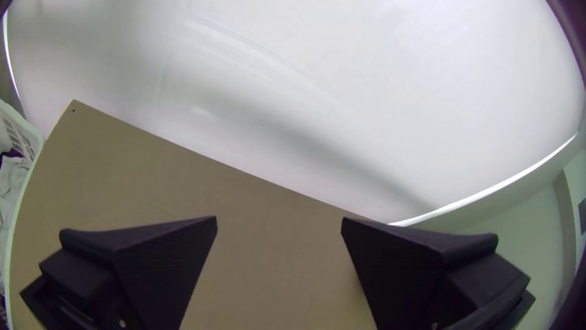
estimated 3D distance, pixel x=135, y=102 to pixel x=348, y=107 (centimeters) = 44.6
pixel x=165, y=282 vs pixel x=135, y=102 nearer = pixel x=165, y=282
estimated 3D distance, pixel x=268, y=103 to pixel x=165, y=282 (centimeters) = 36.2
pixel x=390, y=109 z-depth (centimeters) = 36.3
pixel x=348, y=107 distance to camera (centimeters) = 37.5
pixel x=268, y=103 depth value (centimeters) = 38.1
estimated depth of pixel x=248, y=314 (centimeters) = 33.9
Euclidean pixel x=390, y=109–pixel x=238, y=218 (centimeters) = 38.0
